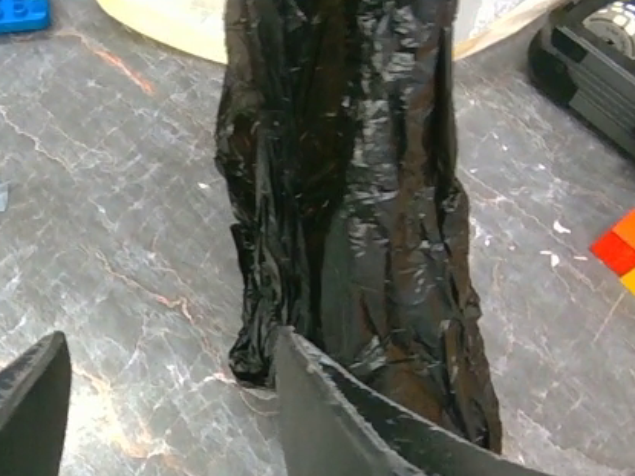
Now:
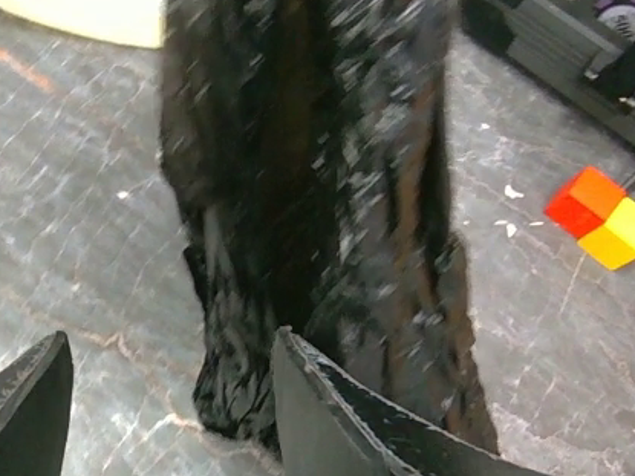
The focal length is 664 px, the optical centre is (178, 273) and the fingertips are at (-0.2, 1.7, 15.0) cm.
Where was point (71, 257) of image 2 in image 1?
[151, 231]
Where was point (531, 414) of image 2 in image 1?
[554, 425]
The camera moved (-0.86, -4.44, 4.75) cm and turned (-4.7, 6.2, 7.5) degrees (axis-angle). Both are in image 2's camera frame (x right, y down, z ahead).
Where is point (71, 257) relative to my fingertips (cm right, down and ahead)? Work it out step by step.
In image 1: (151, 231)
Lens distortion: small
Without the rotation = (151, 231) rotated by (4.7, -6.2, -7.5) degrees = (69, 184)
Parallax in y = 184 - 257 = -73 px
Pixels from centre = 184 - 273 = -89 px
Depth = (focal length × move down - pixels from centre × move ahead) / parallax = (664 × (-4.44) - (-89) × 4.75) / (-73) = (-2948.16 - (-422.75)) / (-73) = -2525.41 / (-73) = 34.6 cm
Right of the camera = (x - centre x) × depth / focal length = (71 - 178) × 34.6 / 664 = -5.6 cm
Down from the camera = (y - centre y) × depth / focal length = (257 - 273) × 34.6 / 664 = -0.8 cm
From the fingertips = (right, down, depth) - fingertips = (-5.6, -0.8, 34.6) - (-0.2, 1.7, 15.0) = (-5.4, -2.5, 19.6) cm
Between the fingers? no
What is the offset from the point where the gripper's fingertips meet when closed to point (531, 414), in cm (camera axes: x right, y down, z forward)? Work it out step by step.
In image 1: (554, 425)
Lens distortion: small
Without the rotation = (554, 425) rotated by (4.7, -6.2, -7.5) degrees = (472, 320)
Parallax in y = 320 - 414 = -94 px
Pixels from centre = 320 - 273 = 47 px
Depth = (focal length × move down - pixels from centre × move ahead) / parallax = (664 × (-4.44) - 47 × 4.75) / (-94) = (-2948.16 - 223.25) / (-94) = -3171.41 / (-94) = 33.7 cm
Right of the camera ≈ 18.1 cm
Down from the camera ≈ 7.2 cm
From the fingertips = (right, down, depth) - fingertips = (18.1, 7.2, 33.7) - (-0.2, 1.7, 15.0) = (18.3, 5.5, 18.7) cm
Between the fingers? no
